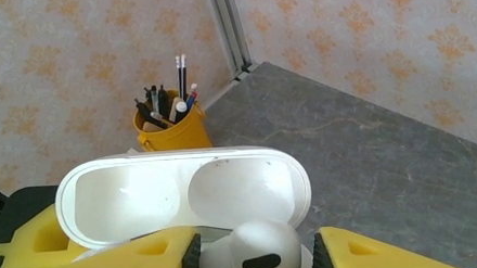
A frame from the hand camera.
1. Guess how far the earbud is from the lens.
The earbud sits about 0.085 metres away.
